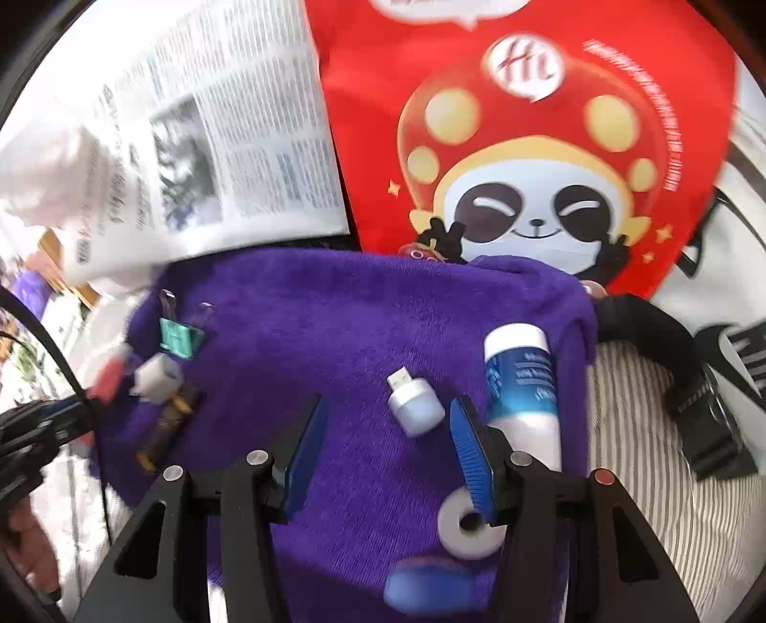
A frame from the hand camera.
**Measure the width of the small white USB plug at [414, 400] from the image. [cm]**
Maybe 2.4cm.

